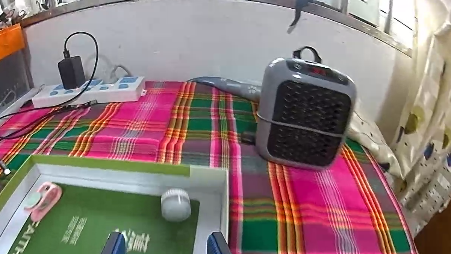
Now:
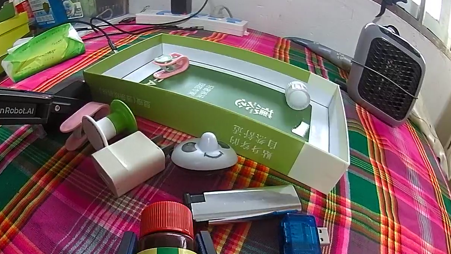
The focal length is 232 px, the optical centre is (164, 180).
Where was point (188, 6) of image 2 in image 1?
[78, 78]
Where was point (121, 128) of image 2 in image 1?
out of view
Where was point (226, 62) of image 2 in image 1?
[103, 175]
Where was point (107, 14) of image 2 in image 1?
[11, 97]
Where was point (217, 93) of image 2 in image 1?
[89, 229]
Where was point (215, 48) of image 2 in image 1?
[87, 161]
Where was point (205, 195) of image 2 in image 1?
out of view
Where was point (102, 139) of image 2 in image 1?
out of view
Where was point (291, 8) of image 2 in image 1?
[190, 45]
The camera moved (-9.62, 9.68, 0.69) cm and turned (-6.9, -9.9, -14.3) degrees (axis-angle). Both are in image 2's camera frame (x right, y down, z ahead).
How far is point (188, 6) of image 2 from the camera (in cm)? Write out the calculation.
Same point in image 1: (78, 78)
Lens distortion: too large to triangulate
Depth ≈ 41.7 cm
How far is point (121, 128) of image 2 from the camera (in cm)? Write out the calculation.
Same point in image 1: out of view, so can't triangulate
Depth ≈ 16.8 cm
